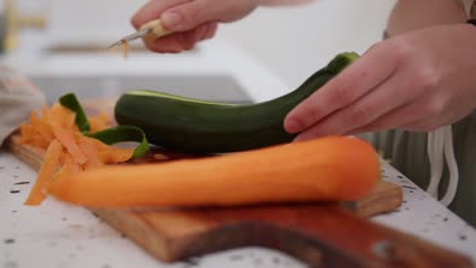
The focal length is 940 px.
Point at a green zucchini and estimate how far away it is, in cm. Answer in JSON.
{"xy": [218, 117], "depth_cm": 68.2}
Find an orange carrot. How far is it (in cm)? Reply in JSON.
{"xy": [233, 177], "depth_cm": 57.0}
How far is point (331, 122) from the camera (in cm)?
60.0
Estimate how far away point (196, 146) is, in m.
0.69
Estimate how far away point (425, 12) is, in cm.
71.7
